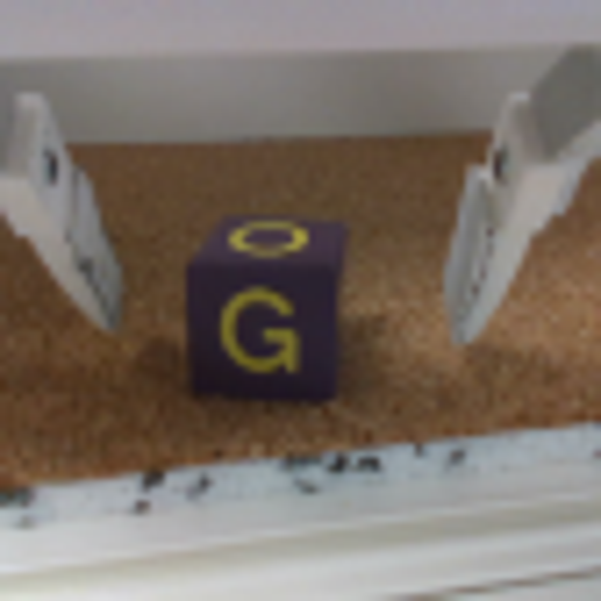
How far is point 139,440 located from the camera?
0.169 m

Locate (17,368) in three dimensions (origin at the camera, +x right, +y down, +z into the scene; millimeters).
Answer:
(-75, 17, 197)

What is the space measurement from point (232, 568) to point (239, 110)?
32.6 centimetres

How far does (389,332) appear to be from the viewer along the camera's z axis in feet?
0.719

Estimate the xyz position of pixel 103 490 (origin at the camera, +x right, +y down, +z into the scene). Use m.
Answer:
(-0.044, 0.041, 0.163)

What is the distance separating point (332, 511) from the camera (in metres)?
0.169

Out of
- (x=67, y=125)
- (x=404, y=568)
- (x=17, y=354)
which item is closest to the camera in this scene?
(x=404, y=568)

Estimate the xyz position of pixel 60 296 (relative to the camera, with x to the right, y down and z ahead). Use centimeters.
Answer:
(-7.7, -0.1, 23.7)

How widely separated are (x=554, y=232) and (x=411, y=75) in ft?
0.593

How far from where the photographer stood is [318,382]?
0.591 ft

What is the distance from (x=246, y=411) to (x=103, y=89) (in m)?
0.303

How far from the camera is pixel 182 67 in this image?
42.0cm

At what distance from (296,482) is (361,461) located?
1.6 cm

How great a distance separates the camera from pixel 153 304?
0.233 meters

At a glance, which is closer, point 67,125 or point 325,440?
point 325,440

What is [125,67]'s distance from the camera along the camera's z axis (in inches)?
16.66

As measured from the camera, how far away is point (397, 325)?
0.223 meters

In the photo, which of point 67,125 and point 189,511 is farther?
point 67,125

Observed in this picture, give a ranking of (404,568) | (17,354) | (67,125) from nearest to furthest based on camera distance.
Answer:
(404,568)
(17,354)
(67,125)

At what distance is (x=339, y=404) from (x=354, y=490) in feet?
0.068

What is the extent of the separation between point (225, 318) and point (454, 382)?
0.063m

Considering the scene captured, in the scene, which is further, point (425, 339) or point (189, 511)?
point (425, 339)

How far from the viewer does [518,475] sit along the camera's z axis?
181mm
